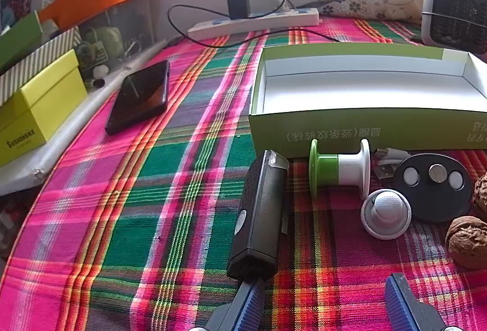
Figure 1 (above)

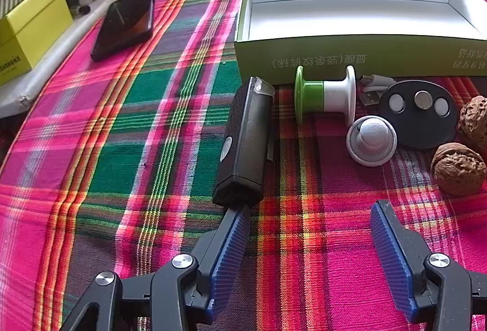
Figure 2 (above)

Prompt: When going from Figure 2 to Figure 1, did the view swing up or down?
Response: up

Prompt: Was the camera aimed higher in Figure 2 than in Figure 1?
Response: no

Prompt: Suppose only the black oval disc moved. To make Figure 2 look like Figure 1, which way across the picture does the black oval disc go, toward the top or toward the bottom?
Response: toward the bottom

